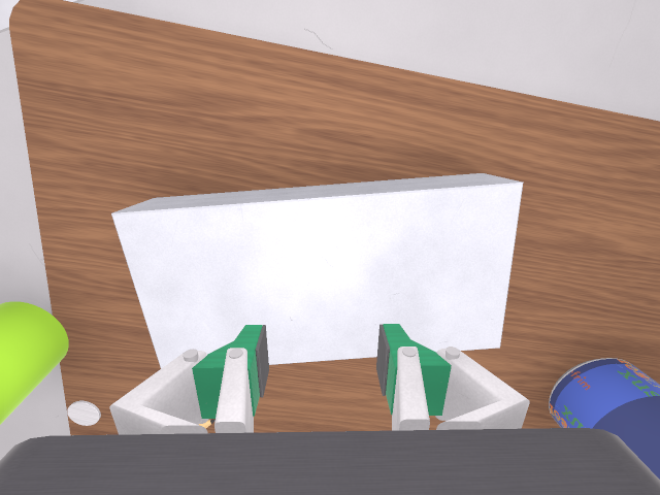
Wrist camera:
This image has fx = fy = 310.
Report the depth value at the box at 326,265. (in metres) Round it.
0.15

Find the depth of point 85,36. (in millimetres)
145

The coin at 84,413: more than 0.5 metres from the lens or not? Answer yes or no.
No

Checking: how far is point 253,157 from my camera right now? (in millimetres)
165

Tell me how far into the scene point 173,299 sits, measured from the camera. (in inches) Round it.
6

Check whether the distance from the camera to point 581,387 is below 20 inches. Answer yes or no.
Yes

